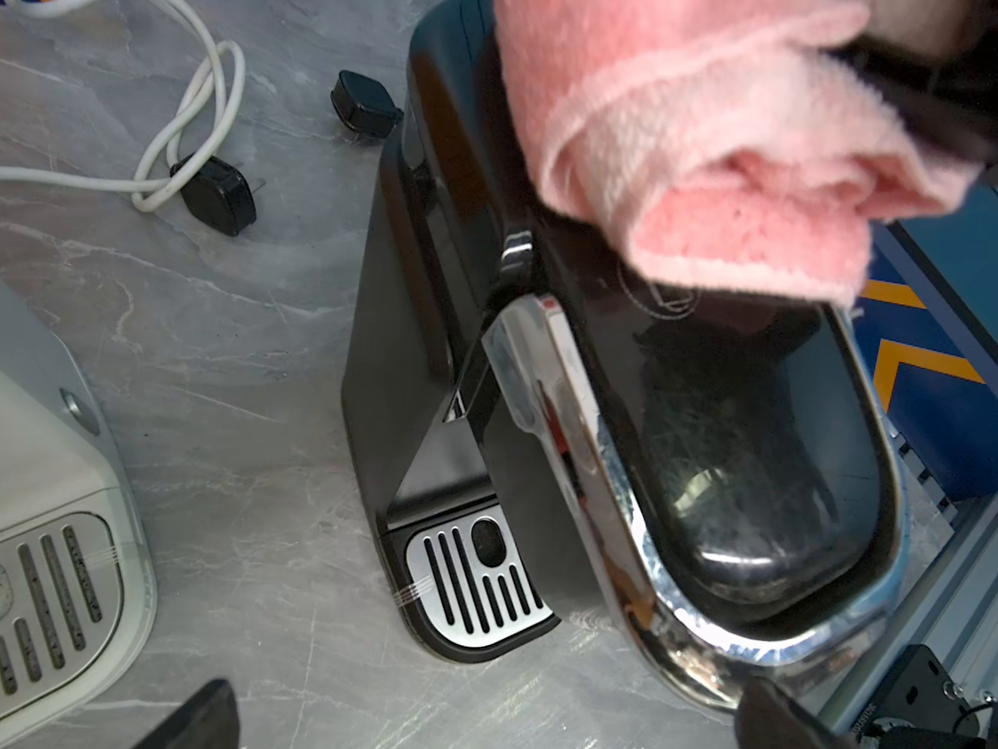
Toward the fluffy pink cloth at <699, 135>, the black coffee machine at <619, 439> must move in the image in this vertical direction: up.
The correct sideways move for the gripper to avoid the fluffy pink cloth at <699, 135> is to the left.
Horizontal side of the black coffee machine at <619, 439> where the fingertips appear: left
